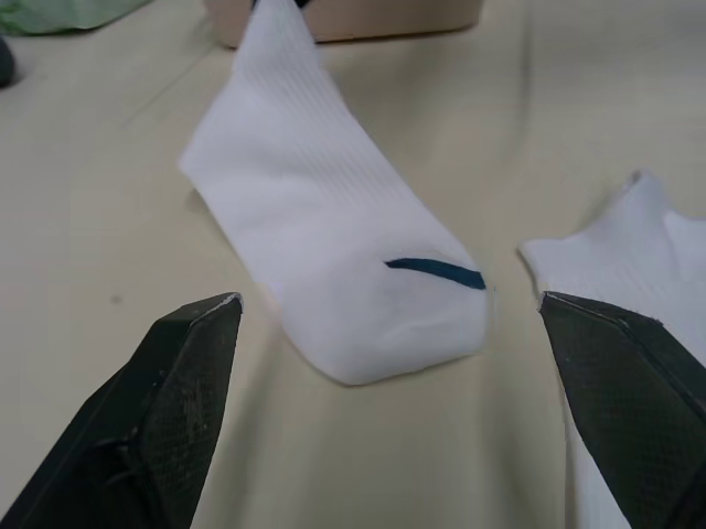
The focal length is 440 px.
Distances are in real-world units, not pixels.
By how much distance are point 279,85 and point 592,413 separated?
0.174m

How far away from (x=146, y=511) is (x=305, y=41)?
18.5cm

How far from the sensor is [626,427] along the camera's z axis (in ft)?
0.230

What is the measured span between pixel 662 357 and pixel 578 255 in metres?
0.122

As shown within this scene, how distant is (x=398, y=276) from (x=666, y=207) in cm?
12.6

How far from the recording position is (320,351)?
16.5 centimetres

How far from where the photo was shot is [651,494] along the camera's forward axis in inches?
2.54

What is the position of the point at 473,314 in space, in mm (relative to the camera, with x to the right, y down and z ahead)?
(46, 19, 163)

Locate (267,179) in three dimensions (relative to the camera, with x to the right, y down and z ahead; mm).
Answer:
(-40, -40, 203)

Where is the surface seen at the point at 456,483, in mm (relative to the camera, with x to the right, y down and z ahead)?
(31, 64, 127)

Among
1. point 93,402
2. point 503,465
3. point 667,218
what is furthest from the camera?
point 667,218

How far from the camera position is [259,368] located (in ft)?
0.546

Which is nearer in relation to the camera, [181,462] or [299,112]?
[181,462]

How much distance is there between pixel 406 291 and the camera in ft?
0.564

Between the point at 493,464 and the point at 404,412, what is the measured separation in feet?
0.103

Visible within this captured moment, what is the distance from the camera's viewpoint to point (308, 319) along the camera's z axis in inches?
6.85

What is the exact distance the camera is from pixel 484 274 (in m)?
0.177

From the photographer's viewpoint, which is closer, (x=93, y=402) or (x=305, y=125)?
(x=93, y=402)

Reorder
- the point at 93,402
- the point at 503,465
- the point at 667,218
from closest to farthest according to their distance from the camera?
1. the point at 93,402
2. the point at 503,465
3. the point at 667,218

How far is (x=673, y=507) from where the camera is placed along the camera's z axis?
2.39 inches

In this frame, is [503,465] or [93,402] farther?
[503,465]

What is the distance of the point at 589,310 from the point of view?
0.273 ft

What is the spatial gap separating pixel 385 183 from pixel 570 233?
0.278 ft
